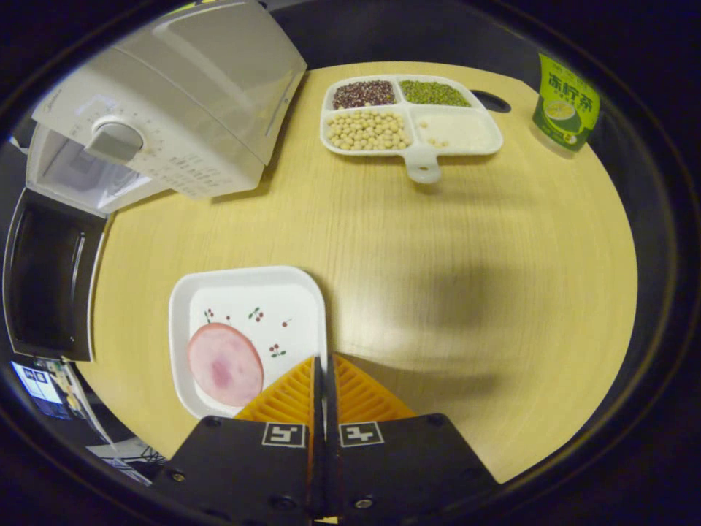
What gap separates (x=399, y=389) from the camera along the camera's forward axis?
0.14m

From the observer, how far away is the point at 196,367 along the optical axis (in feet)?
0.50

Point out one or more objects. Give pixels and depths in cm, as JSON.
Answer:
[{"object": "white plate", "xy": [244, 307], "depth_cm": 16.5}, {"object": "pink food", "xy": [224, 364], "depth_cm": 15.0}]

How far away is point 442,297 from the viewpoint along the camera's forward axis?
148mm

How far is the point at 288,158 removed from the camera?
0.673ft

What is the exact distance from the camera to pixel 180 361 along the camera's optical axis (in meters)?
0.15

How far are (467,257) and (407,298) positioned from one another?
0.06 metres

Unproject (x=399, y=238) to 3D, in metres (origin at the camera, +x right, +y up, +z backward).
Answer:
(0.035, 0.020, -0.165)

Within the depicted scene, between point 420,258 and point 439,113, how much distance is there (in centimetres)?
16.6

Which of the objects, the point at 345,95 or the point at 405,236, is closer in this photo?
the point at 405,236

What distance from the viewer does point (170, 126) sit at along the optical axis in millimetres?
82

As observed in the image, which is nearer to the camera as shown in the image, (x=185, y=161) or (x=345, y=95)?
(x=185, y=161)

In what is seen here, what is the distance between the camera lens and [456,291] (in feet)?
0.48

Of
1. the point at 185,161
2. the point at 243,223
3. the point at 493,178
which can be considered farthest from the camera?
the point at 243,223

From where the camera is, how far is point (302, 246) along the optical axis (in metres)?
0.18

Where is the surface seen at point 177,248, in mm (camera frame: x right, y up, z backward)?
(-190, 20, -208)

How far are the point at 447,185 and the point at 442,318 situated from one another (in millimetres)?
114

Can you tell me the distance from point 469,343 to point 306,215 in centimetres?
16.6
